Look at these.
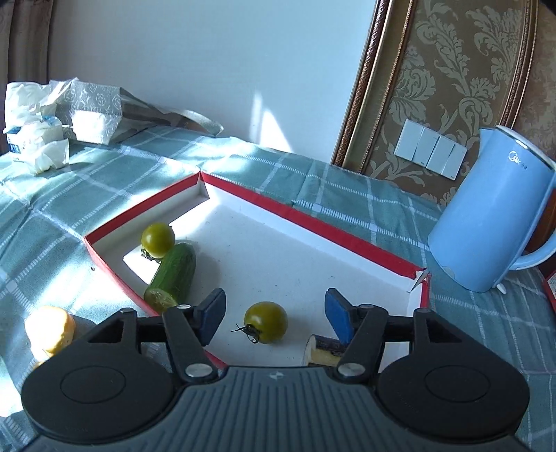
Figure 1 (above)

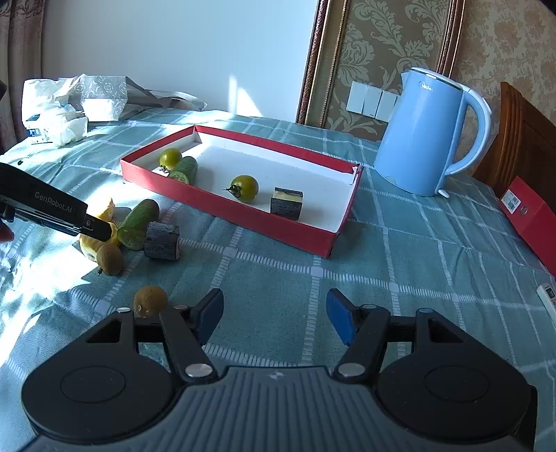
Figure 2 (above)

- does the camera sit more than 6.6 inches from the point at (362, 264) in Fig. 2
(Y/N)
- Y.
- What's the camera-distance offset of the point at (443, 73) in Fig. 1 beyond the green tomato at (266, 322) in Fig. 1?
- The depth of the point at (443, 73) in Fig. 1 minus the depth of the green tomato at (266, 322) in Fig. 1 comes out to 8.3 inches.
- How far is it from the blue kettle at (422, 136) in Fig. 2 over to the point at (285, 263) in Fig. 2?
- The Euclidean distance from the blue kettle at (422, 136) in Fig. 2 to the point at (285, 263) in Fig. 2 measures 13.8 inches.
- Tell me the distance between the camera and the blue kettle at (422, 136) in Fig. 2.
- The depth at the blue kettle at (422, 136) in Fig. 2 is 15.5 inches.
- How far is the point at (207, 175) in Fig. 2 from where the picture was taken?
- The z-distance from the camera to the point at (207, 175) in Fig. 2 is 14.6 inches.
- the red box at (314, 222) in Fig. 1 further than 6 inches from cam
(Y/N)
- Y.
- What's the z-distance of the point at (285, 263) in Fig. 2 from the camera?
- Seen from the camera, the point at (285, 263) in Fig. 2 lies at a depth of 10.4 inches.
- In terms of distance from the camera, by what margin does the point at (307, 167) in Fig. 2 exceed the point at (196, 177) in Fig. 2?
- Along the optical axis, the point at (307, 167) in Fig. 2 is offset behind the point at (196, 177) in Fig. 2 by 2.2 inches.
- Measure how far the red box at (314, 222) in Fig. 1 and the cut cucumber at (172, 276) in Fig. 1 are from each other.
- Measured in 3D, the distance from the red box at (314, 222) in Fig. 1 to the cut cucumber at (172, 276) in Fig. 1 is 6.7 inches.
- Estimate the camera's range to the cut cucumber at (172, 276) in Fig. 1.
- Measured from the camera, the cut cucumber at (172, 276) in Fig. 1 is 7.9 inches away.
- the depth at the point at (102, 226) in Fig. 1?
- Seen from the camera, the point at (102, 226) in Fig. 1 lies at a depth of 8.8 inches.
